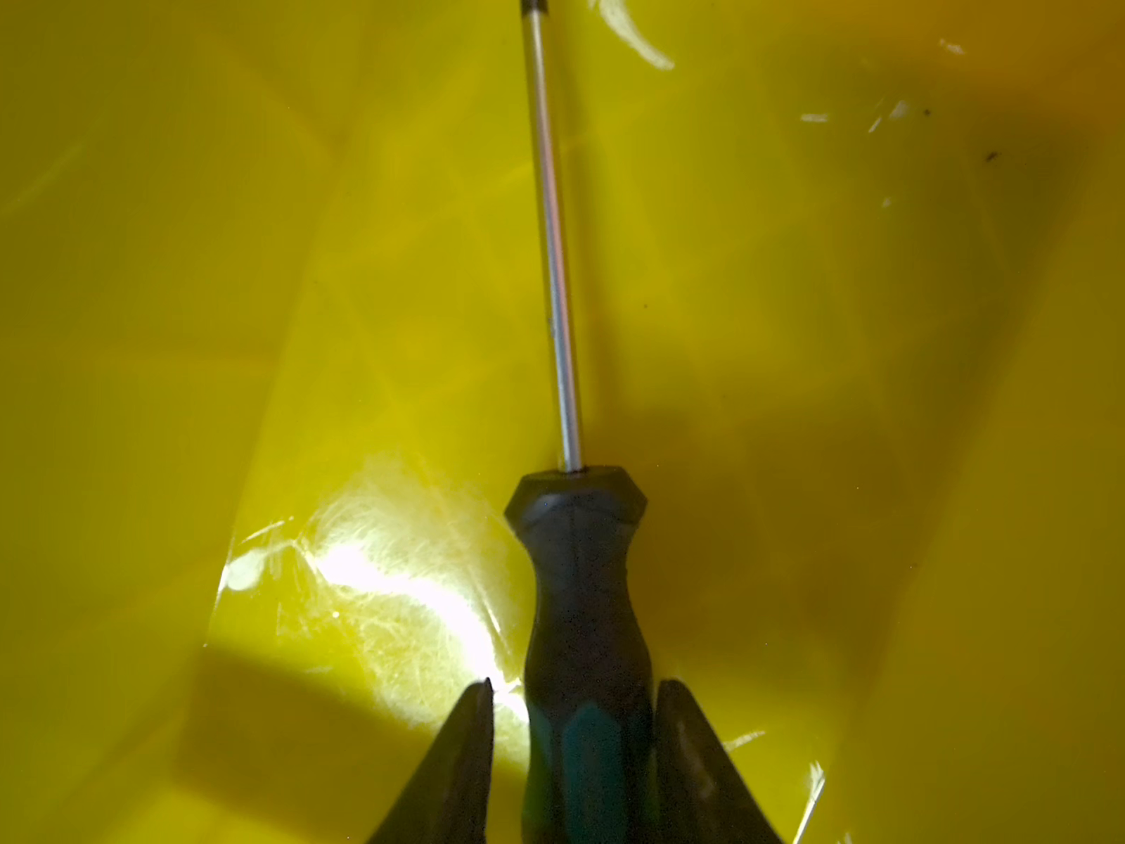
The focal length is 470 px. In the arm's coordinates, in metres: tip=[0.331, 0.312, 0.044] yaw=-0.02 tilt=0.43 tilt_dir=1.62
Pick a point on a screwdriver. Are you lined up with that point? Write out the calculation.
Screwdriver: pixel (588, 585)
Spot straight below the gripper: (572, 698)
Error right in the image ≈ 0.004 m
Error up in the image ≈ 0.024 m
Image right, in the arm's axes = (cos(yaw), sin(yaw)) = (cos(-0.02), sin(-0.02)) = (1.000, -0.020)
Image up, in the arm's axes = (-sin(yaw), cos(yaw)) = (0.020, 1.000)
Move = error right × image right + error up × image up = 0.004 × (1.000, -0.020) + 0.024 × (0.020, 1.000) = (0.004, 0.024) m
Target = tip + move = (0.331, 0.312) + (0.004, 0.024) = (0.335, 0.336) m
Length of the move = √(0.004² + 0.024²) = 0.024 m
Lined up (within 0.02 m)? 0.024 ≥ 0.02, so no
